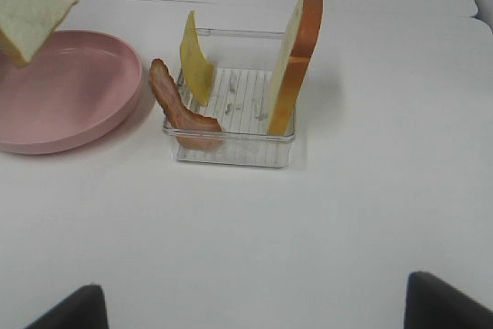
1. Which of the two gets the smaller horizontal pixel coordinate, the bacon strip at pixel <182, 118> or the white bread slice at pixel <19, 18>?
the white bread slice
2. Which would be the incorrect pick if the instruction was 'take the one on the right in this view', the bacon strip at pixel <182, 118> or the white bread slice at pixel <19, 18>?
the white bread slice
